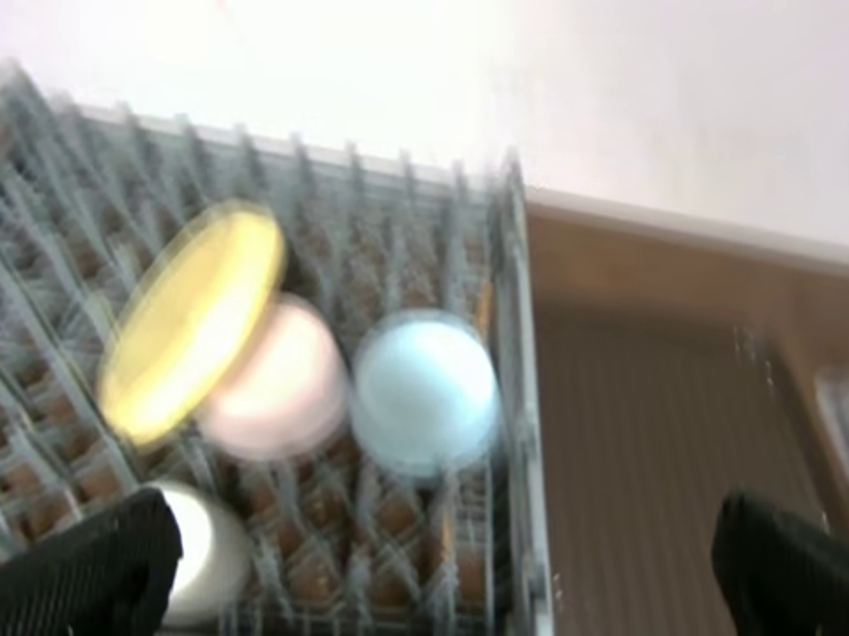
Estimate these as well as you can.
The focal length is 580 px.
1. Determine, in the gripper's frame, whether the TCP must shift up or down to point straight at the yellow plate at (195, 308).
down
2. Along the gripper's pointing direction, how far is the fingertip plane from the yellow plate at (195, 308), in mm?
270
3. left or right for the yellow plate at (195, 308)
left
